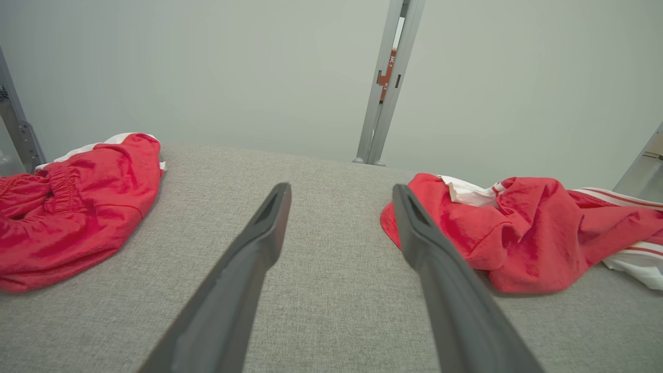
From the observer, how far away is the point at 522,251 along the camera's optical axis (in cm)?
24.5

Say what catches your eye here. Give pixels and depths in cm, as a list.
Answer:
- red garment [523,233]: 24.1 cm

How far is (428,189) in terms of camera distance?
33.0 centimetres

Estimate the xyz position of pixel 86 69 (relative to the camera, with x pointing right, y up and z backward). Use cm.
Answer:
(-63.7, 28.2, -62.4)

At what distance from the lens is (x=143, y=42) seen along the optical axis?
0.603 m

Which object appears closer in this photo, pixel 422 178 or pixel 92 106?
pixel 422 178

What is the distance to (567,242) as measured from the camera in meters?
0.249

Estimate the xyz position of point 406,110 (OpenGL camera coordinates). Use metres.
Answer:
(0.213, 0.193, -0.717)

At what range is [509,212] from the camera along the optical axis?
25.9 cm

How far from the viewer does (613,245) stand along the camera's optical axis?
28.1 cm

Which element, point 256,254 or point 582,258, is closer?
point 256,254

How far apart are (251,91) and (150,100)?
0.280m

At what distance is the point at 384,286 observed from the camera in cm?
22.9

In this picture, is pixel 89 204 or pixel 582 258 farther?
pixel 582 258

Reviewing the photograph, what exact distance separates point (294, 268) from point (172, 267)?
105 millimetres

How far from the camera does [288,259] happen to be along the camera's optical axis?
0.783 feet

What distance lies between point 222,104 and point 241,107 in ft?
0.160

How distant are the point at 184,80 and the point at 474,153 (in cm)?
87.1
